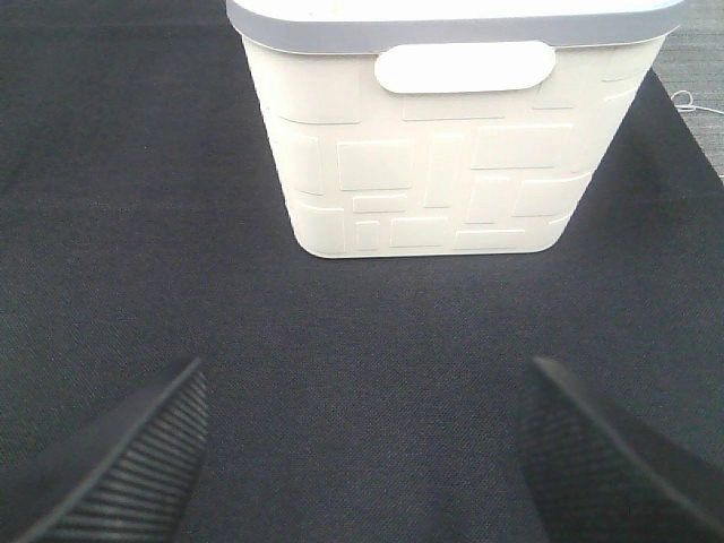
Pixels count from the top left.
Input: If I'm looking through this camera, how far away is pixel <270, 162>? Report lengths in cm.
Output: Depth: 50.7 centimetres.
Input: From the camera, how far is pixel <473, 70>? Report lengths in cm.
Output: Depth: 28.9 centimetres.
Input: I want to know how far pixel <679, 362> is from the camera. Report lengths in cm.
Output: It's roughly 38.9 centimetres from the lens.
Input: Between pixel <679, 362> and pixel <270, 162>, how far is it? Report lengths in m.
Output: 0.356 metres
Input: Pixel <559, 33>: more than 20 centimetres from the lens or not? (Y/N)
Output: Y
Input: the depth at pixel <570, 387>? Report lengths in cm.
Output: The camera is 9.8 centimetres from pixel <570, 387>.
